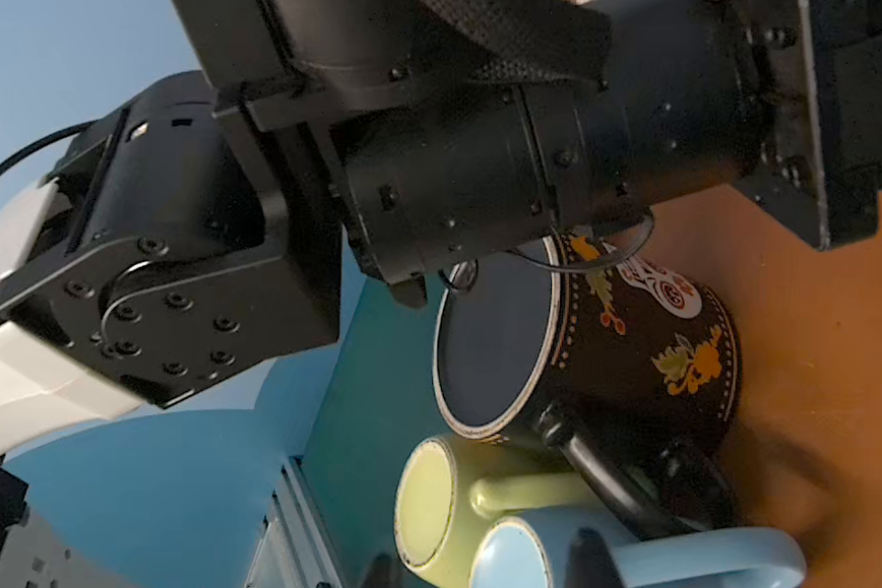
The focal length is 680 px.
Question: Hit the black mug @ [587, 365] from its right side, as seen in the image: would it move toward the picture's middle?
1) yes 2) no
Answer: 1

Question: If you ran np.flipud on the photo, which side would the black mug @ [587, 365] appear on, right or left?
1) left 2) right
Answer: 2

